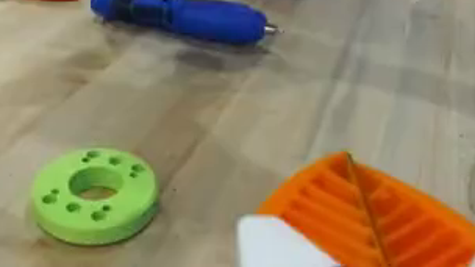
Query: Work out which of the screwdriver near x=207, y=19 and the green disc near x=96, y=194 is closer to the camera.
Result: When the screwdriver near x=207, y=19 and the green disc near x=96, y=194 are compared by distance to the camera, the closer is the green disc.
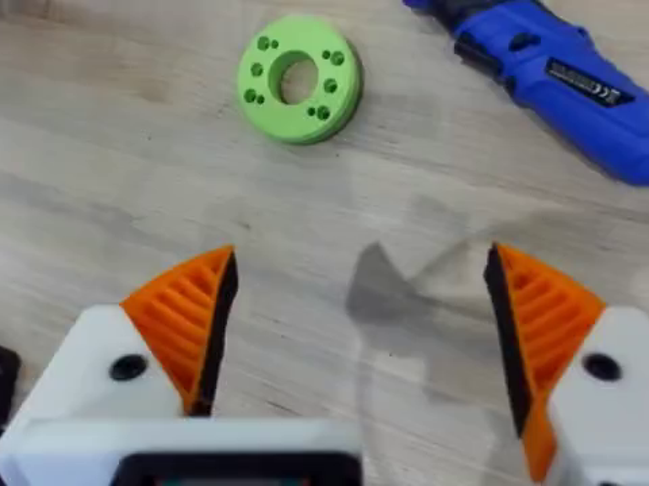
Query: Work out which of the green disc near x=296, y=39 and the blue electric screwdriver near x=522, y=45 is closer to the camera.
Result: When the green disc near x=296, y=39 and the blue electric screwdriver near x=522, y=45 are compared by distance to the camera, the closer is the blue electric screwdriver.
